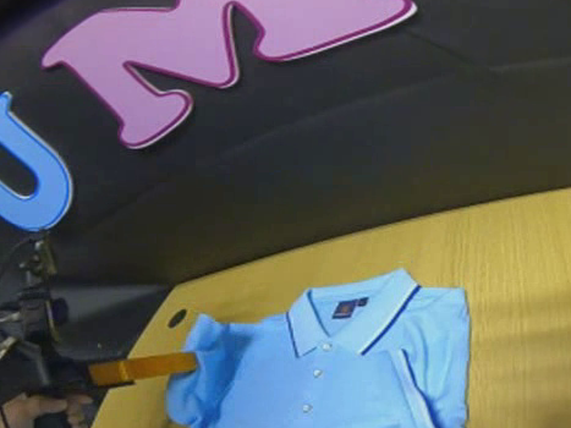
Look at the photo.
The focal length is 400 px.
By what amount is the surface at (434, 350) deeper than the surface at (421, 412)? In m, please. 0.058
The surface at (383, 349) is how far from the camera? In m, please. 0.353
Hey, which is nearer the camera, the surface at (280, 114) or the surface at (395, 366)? surface at (395, 366)
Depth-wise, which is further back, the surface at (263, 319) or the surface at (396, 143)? surface at (263, 319)
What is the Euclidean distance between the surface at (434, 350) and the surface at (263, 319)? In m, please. 0.280
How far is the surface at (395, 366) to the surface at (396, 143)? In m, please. 0.285
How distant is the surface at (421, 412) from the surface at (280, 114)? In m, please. 0.382
